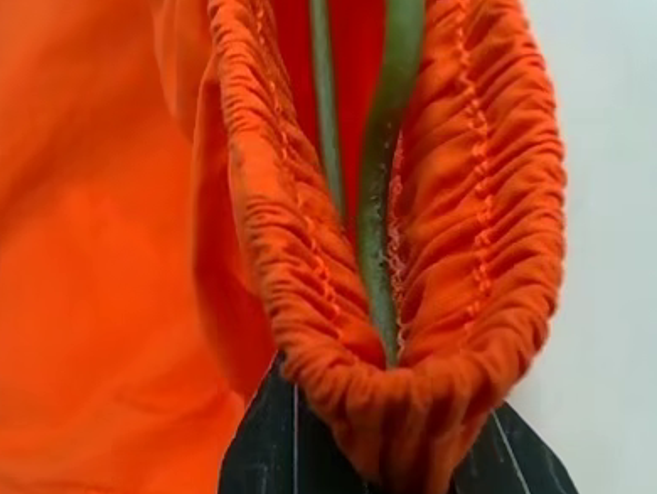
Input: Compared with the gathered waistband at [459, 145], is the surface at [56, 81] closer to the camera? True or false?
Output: False.
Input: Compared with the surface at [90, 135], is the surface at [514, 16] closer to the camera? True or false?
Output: True.
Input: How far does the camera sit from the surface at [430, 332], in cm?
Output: About 6.5cm.
